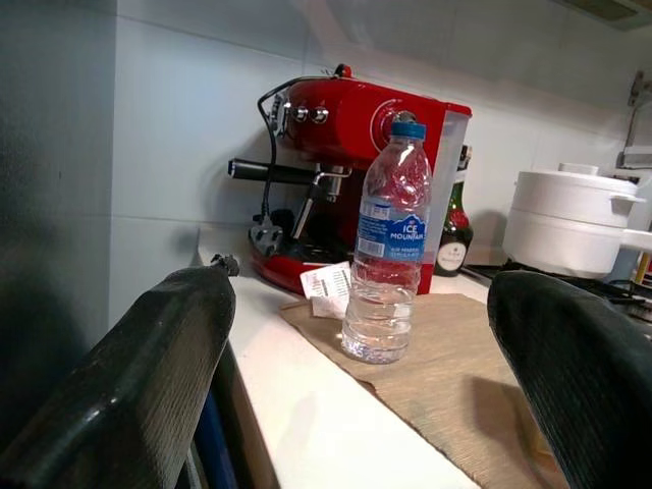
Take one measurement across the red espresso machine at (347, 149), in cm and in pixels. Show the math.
Real size ≈ 24.0 cm
Edge pixels: (319, 266), (364, 81)
Size in the image = √((364 - 319)² + (266 - 81)²) = 190 px
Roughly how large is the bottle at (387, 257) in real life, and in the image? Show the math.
Real size ≈ 21.6 cm
Edge pixels: (372, 362), (407, 122)
Size in the image = √((407 - 372)² + (362 - 122)²) = 243 px
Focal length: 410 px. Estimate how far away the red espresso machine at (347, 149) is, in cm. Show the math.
Distance = focal length × real size / size in the image = 410 × 24.0 / 190 = 51.8 cm
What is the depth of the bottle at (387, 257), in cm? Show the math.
Distance = focal length × real size / size in the image = 410 × 21.6 / 243 = 36.4 cm
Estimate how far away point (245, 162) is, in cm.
56.4
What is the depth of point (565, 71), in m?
0.92
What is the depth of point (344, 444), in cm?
26.7
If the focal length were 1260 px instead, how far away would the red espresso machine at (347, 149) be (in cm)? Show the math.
Distance = focal length × real size / size in the image = 1260 × 24.0 / 190 = 159.2 cm
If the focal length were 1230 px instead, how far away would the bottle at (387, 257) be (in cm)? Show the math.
Distance = focal length × real size / size in the image = 1230 × 21.6 / 243 = 109.3 cm
